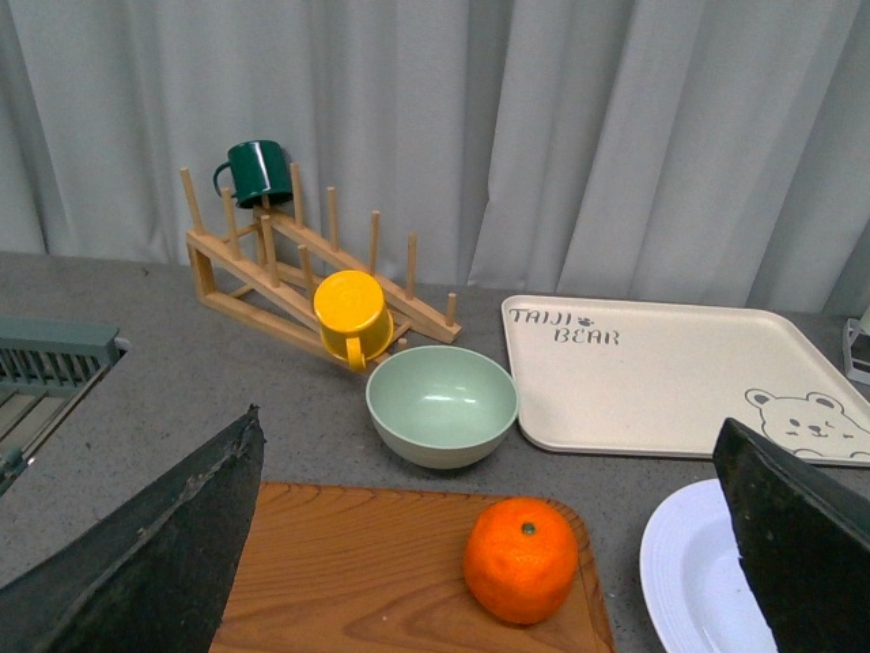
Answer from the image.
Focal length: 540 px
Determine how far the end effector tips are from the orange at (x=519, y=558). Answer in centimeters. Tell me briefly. It's 25.8 centimeters.
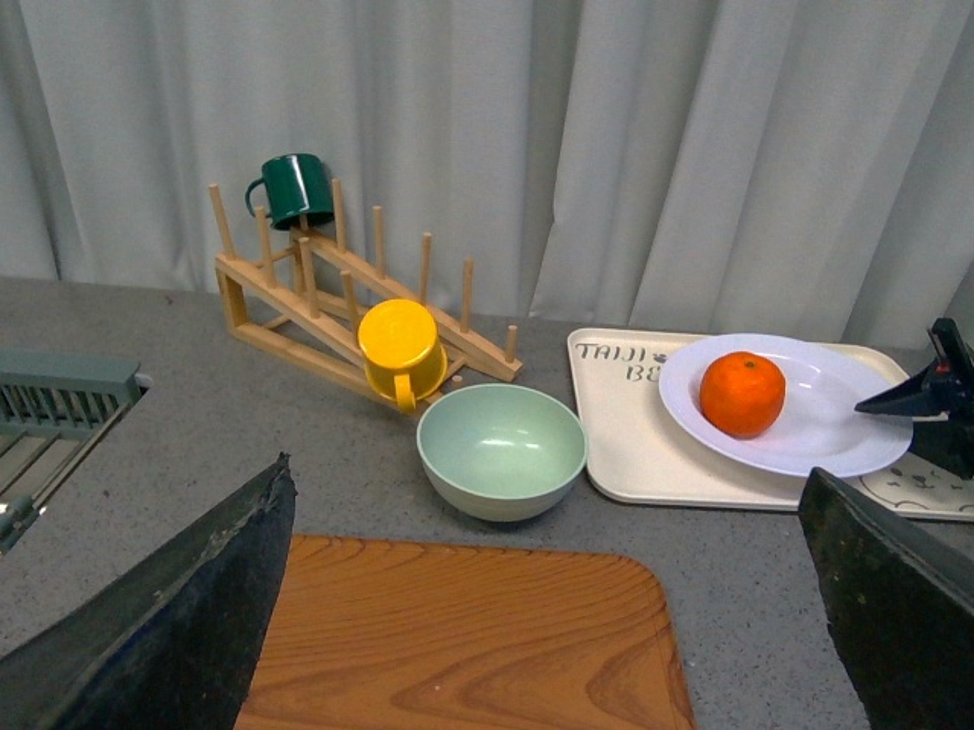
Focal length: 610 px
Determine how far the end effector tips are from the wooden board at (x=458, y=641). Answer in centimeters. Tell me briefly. It's 32.0 centimeters.
